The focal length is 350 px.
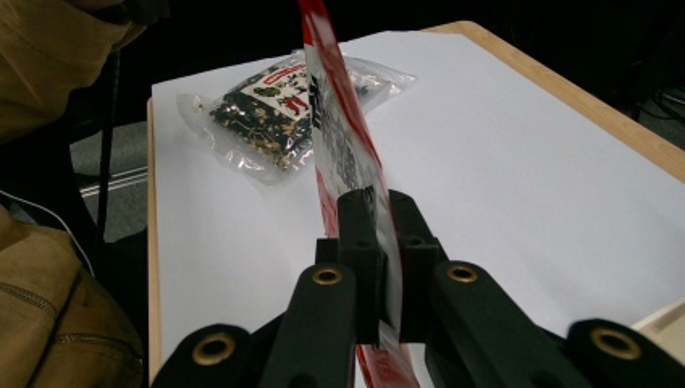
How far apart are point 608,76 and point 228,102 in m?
1.538

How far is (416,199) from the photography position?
0.355 metres

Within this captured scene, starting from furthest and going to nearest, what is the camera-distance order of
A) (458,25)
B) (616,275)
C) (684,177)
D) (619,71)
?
(619,71) → (458,25) → (684,177) → (616,275)

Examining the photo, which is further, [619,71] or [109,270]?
[619,71]

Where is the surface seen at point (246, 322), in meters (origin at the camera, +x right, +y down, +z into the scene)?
(-0.076, 0.103, 0.279)

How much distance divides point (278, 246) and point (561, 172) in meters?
0.302

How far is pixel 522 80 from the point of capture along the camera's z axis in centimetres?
48.9

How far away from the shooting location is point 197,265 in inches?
12.49

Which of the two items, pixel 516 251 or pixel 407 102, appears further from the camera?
pixel 407 102

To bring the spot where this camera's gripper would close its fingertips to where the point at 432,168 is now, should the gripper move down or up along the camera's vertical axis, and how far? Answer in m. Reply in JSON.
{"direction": "up", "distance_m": 0.034}

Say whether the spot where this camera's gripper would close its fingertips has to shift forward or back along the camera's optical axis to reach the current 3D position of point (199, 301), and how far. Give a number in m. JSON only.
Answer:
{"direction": "forward", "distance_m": 0.182}

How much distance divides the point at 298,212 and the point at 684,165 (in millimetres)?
425

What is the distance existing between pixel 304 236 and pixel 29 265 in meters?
0.212

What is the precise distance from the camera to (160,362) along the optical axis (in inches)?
10.35

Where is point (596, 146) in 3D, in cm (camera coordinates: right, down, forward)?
(28.7, -5.4, 39.3)

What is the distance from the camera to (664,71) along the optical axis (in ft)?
4.597

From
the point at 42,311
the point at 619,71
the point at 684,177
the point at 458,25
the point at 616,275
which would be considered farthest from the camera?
the point at 619,71

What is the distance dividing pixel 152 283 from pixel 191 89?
311 mm

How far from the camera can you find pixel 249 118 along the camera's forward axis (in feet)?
1.380

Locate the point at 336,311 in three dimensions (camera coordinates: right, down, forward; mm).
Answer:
(-1, 20, 60)

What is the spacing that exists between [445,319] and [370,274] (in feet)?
0.064

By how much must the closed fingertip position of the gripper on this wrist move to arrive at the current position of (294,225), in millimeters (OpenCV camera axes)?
(-55, 24, 229)

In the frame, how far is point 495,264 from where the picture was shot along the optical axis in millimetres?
302

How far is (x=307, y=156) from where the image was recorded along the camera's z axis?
0.396 meters

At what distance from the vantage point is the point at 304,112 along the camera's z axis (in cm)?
42.6

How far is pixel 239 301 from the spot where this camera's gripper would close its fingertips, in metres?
0.219

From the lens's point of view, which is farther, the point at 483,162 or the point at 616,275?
the point at 483,162
